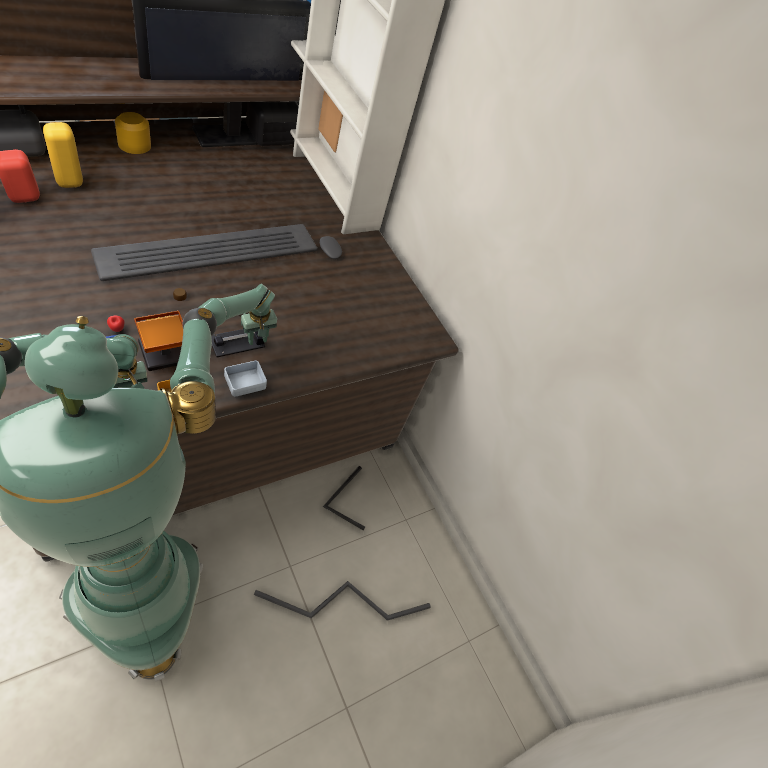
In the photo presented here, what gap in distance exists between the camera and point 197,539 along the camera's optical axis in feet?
8.021

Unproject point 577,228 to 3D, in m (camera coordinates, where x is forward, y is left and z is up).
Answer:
(1.672, -0.576, 0.463)

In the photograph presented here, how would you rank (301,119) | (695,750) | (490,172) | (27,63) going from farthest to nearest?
(301,119), (27,63), (490,172), (695,750)

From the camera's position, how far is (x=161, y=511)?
129.9 centimetres

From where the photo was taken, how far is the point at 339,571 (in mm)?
2508

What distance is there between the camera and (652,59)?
135.7cm

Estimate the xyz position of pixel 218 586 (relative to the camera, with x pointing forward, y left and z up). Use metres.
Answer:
(2.351, 0.693, -0.848)

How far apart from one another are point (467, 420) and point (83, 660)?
174.7 cm

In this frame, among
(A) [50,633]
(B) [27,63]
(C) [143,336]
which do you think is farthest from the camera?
(B) [27,63]

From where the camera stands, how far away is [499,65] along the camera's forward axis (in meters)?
1.788

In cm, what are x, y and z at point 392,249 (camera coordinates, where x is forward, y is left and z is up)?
(263.4, -4.0, 63.1)

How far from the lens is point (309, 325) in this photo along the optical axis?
218.1cm

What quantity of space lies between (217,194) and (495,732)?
2568 mm

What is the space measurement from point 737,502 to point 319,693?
166.1 centimetres

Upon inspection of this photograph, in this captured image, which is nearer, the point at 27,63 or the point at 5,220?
the point at 5,220

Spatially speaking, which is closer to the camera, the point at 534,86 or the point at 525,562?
the point at 534,86

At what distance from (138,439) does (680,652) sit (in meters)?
1.669

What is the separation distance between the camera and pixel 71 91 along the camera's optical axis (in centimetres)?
223.1

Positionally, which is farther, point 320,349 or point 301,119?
point 301,119

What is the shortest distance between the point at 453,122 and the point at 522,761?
7.815 feet

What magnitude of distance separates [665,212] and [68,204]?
7.131 ft

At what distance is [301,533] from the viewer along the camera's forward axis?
257.1cm

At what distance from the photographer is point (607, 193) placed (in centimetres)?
155.4
